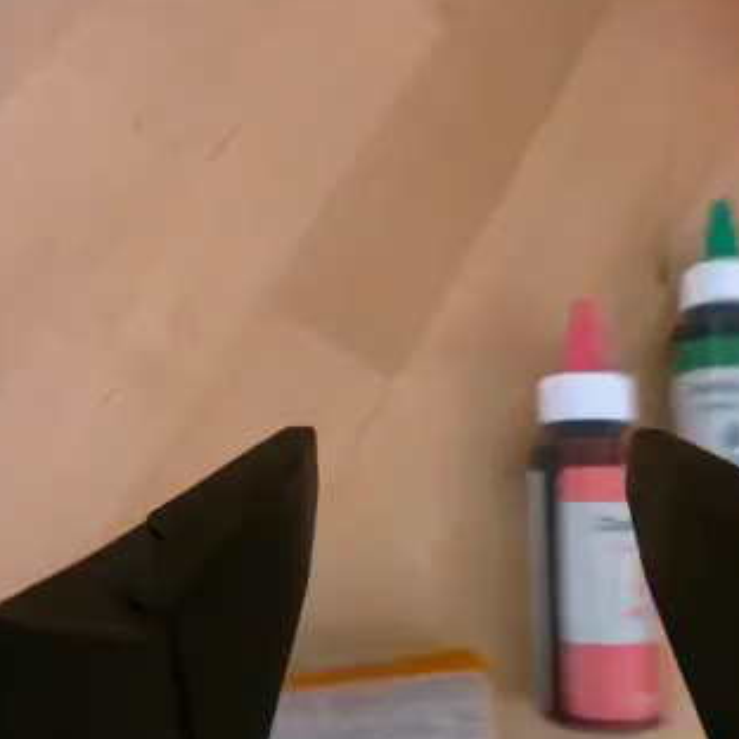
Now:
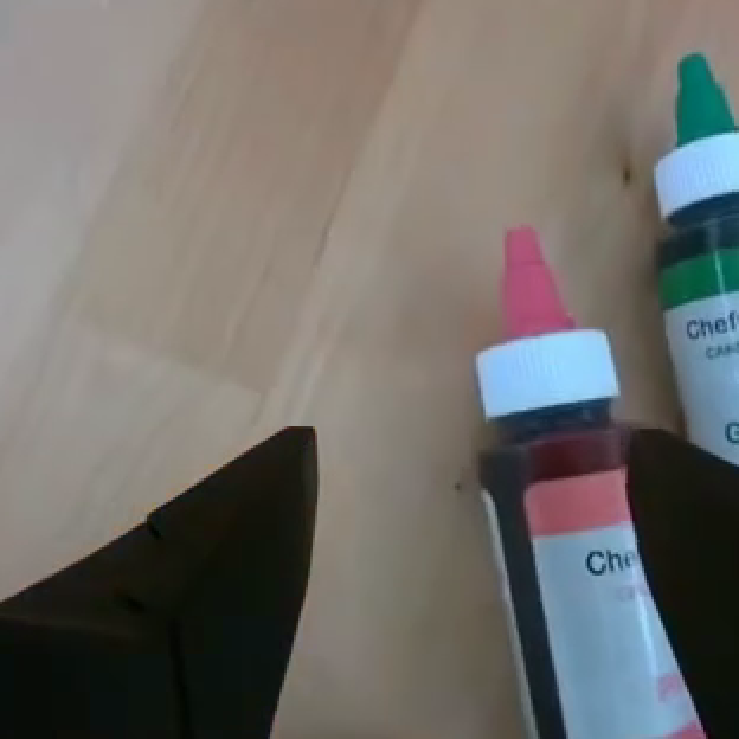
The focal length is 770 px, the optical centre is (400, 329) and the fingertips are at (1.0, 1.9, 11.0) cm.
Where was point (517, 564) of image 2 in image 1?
[549, 516]
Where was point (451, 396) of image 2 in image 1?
[515, 405]
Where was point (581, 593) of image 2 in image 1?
[590, 541]
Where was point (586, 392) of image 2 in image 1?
[610, 414]
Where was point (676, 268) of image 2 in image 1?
[684, 344]
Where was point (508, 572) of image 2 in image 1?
[544, 520]
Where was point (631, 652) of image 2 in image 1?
[619, 585]
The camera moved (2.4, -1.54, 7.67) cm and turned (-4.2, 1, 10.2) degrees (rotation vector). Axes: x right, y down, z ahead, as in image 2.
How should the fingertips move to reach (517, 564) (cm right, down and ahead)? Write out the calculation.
Match in image 1: (549, 516)
Lens distortion: small
With the camera's turn undone = (549, 516) rotated by (4.2, -1, -10.2) degrees = (558, 429)
Disparity in y = 429 - 564 = -135 px
Pixels from centre = 429 - 329 = 100 px
Depth = (focal length * move down - pixels from centre * move ahead) / disparity = (770 * (-1.54) - 100 * 7.67) / (-135) = (-1185.8 - 767) / (-135) = -1952.8 / (-135) = 14.5 cm
Right of the camera = (x - centre x) * depth / focal length = (517 - 400) * 14.5 / 770 = 2.2 cm
Down from the camera = (y - centre y) * depth / focal length = (564 - 329) * 14.5 / 770 = 4.4 cm
From the fingertips = (right, down, depth) - fingertips = (2.2, 4.4, 14.5) - (1.0, 1.9, 11.0) = (1.2, 2.5, 3.5) cm
Would the fingertips close on that exact spot? no
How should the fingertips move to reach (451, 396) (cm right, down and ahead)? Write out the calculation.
Match in image 1: (515, 405)
Lens distortion: small
With the camera's turn undone = (515, 405) rotated by (4.2, -1, -10.2) degrees = (508, 328)
Disparity in y = 328 - 396 = -68 px
Pixels from centre = 328 - 329 = -1 px
Depth = (focal length * move down - pixels from centre * move ahead) / disparity = (770 * (-1.54) - (-1) * 7.67) / (-68) = (-1185.8 - (-7.67)) / (-68) = -1178.13 / (-68) = 17.3 cm
Right of the camera = (x - centre x) * depth / focal length = (451 - 400) * 17.3 / 770 = 1.1 cm
Down from the camera = (y - centre y) * depth / focal length = (396 - 329) * 17.3 / 770 = 1.5 cm
From the fingertips = (right, down, depth) - fingertips = (1.1, 1.5, 17.3) - (1.0, 1.9, 11.0) = (0.1, -0.4, 6.3) cm
Would the fingertips close on that exact spot? no
